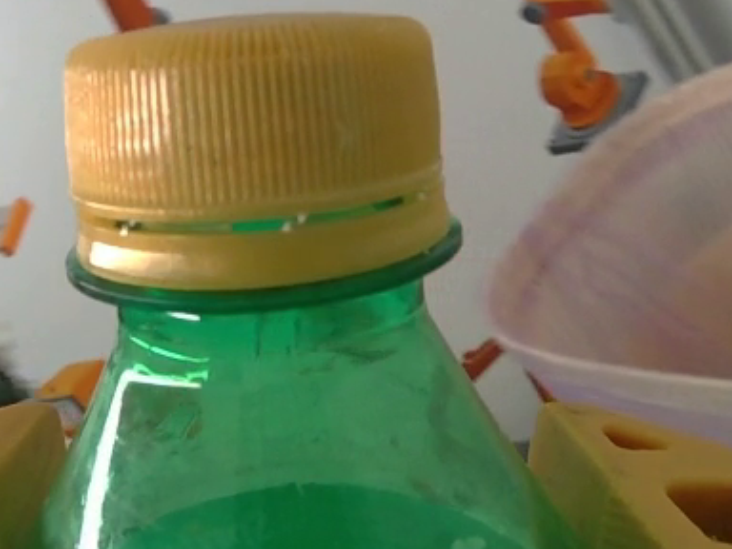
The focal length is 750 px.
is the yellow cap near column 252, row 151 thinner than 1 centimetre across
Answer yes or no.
no
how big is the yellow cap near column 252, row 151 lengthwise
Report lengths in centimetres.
roughly 4.0 centimetres
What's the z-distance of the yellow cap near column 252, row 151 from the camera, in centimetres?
roughly 7.0 centimetres
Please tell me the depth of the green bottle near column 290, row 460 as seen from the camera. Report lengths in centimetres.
roughly 7.0 centimetres
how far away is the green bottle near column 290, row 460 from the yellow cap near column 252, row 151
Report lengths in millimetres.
roughly 29 millimetres
